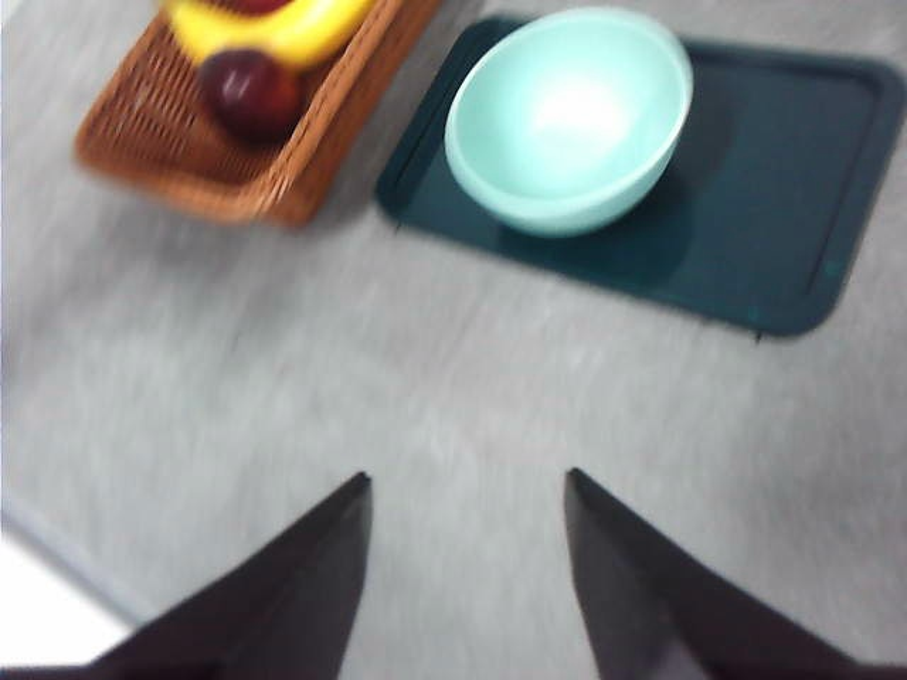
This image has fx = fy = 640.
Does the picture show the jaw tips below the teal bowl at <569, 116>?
Yes.
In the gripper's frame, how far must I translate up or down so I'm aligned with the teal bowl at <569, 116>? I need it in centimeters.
Up: 5.7cm.
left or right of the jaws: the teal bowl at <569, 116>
Right.
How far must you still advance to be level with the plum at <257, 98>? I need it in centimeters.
33.3cm.
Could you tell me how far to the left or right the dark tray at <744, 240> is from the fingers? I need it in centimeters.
Right: 14.1cm.
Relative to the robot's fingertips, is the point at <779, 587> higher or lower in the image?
Lower.
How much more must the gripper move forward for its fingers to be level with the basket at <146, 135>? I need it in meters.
0.378m.
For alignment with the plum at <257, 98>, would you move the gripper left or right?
Left.
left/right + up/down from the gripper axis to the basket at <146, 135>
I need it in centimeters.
Left: 22.8cm; up: 4.1cm.
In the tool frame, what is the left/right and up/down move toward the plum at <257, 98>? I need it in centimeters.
Left: 13.3cm; up: 6.7cm.
